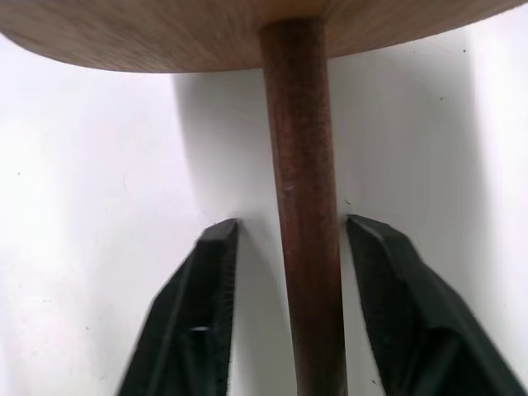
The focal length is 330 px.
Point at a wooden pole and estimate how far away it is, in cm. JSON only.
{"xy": [292, 44], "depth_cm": 6.1}
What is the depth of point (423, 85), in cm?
10.2
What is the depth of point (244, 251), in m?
0.105
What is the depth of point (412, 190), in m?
0.104
